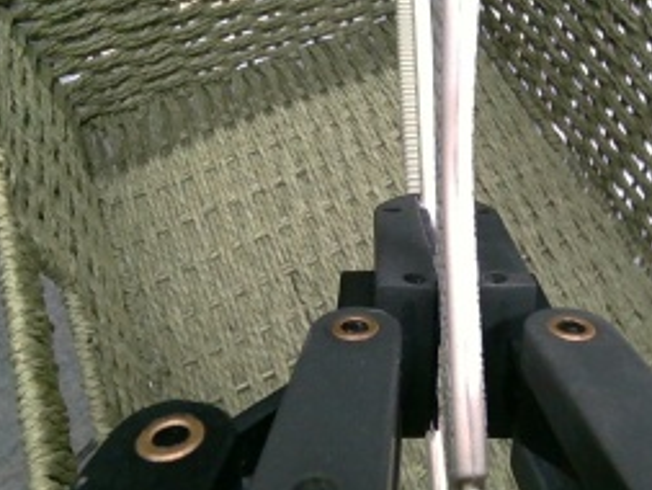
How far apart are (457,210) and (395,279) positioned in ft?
0.060

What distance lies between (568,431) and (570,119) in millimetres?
265

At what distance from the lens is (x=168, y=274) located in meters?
0.302

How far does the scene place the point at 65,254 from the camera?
23.2 centimetres

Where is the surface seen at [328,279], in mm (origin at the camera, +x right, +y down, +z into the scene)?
(2, 18, 289)

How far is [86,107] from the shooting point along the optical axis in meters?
0.336

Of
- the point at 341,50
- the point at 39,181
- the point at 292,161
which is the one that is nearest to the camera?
the point at 39,181

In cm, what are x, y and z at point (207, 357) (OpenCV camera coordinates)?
(-5.6, 5.4, 27.9)

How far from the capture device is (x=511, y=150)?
0.310 meters

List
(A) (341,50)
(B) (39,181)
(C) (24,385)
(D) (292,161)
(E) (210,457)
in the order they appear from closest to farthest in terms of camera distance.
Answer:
(E) (210,457) → (C) (24,385) → (B) (39,181) → (D) (292,161) → (A) (341,50)

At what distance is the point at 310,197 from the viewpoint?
1.022 ft

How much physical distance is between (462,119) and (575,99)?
24.0 cm

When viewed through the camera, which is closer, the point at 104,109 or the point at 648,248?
the point at 648,248

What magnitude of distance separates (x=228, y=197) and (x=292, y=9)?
116 millimetres

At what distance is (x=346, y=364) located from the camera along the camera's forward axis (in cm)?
7.0

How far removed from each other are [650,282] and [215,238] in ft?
0.748

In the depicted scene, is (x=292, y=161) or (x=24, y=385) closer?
(x=24, y=385)

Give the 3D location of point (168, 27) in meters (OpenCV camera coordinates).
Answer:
(-0.083, -0.116, 0.310)

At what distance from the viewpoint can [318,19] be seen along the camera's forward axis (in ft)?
1.117

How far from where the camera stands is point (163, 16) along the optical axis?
0.303 metres

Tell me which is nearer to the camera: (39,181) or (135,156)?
(39,181)

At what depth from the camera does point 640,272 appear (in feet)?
0.885

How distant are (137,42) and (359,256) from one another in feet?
0.536
